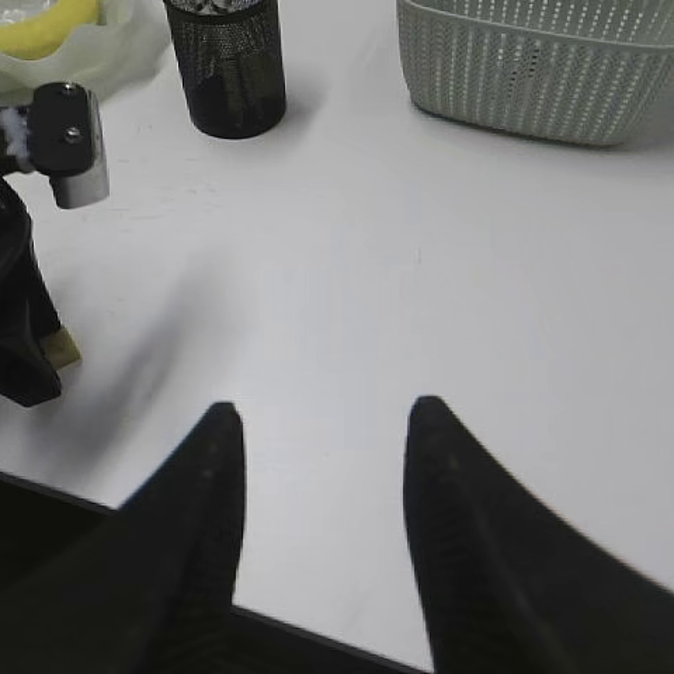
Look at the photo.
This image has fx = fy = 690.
Q1. Estimate how much forward motion is left before the fingertips come level with the basket at pixel (570, 70). No need to be exact.
A1. 374mm from the fingertips.

Q2. Which way and how far, horizontally and vertically, to line the fingers up with the basket at pixel (570, 70)? No need to be exact.
A2. I'd say 166mm right and 29mm up.

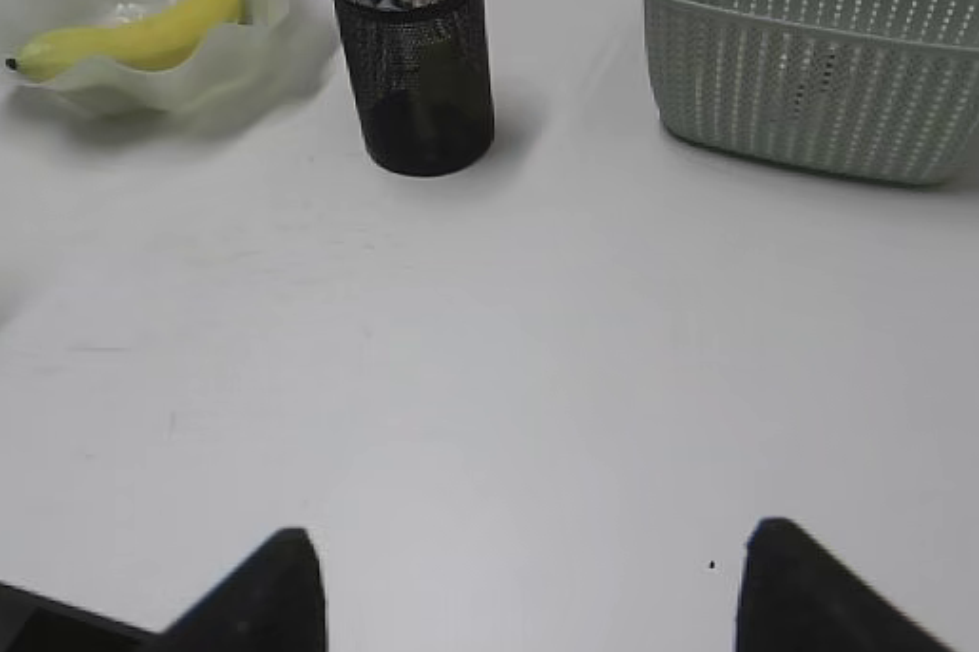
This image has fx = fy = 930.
Q3. Estimate how much forward motion is left before the fingertips come level with the basket at pixel (852, 78). No need to be exact.
A3. 379mm from the fingertips.

Q4. Which way and how far, horizontally and vertically, to line the fingers up with the basket at pixel (852, 78)? No need to be exact.
A4. I'd say 161mm right and 28mm up.

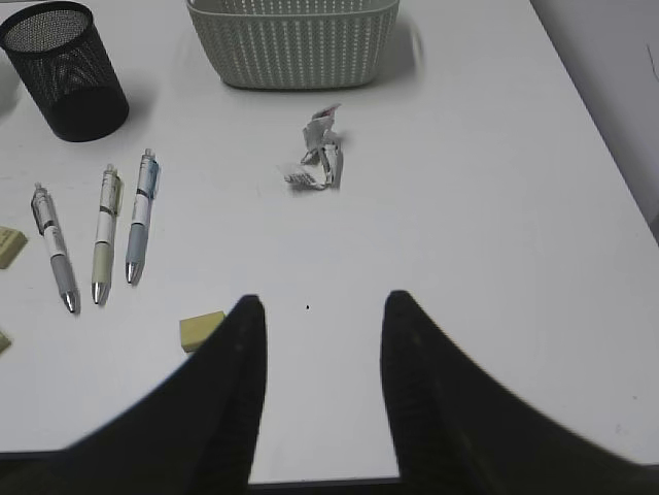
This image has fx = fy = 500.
Q5. Estimate how much forward motion is left before the fingertips come level with the eraser at pixel (196, 329). No need to be exact.
A5. 199mm from the fingertips.

Q6. Which way and how far, horizontally and vertically, to line the fingers up with the basket at pixel (262, 43)? No need to be exact.
A6. I'd say 53mm left and 34mm up.

